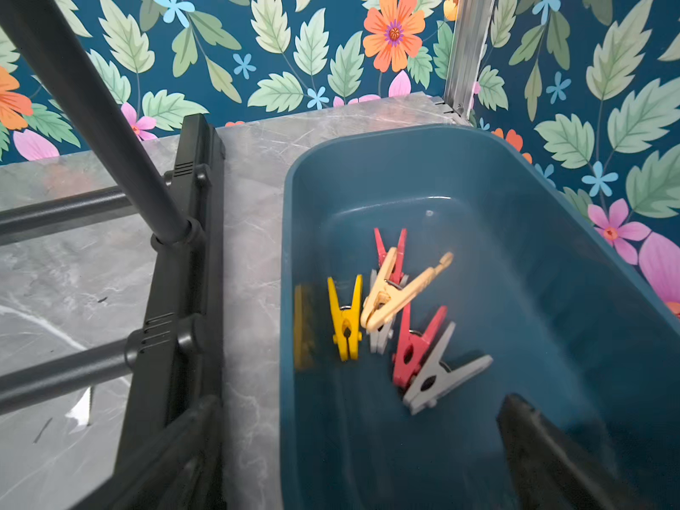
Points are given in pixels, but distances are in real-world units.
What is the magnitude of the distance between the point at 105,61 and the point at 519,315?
485 mm

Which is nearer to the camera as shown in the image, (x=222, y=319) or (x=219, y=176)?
(x=222, y=319)

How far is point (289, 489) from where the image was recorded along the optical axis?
9.3cm

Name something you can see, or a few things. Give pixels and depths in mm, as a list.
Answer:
- deep teal plastic tub (549, 247): 182 mm
- small plastic spring clothespins (388, 313): 191 mm

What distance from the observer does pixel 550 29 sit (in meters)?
0.287

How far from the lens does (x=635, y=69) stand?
22.0cm

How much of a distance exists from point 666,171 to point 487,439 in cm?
27.9

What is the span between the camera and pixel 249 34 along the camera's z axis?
1.115 ft

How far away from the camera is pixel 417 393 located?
162mm

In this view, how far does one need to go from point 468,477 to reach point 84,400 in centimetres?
22.8

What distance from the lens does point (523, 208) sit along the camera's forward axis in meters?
0.202

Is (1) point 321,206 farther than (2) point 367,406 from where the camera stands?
Yes

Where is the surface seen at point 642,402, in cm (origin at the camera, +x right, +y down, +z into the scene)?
(14.8, 6.8, 13.4)

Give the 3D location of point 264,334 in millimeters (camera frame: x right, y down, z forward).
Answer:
(-51, 51, 201)

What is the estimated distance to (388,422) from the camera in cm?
16.0

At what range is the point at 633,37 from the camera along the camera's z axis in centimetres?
21.8

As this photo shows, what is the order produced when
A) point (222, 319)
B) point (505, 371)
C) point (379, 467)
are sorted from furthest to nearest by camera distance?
point (222, 319) > point (505, 371) > point (379, 467)
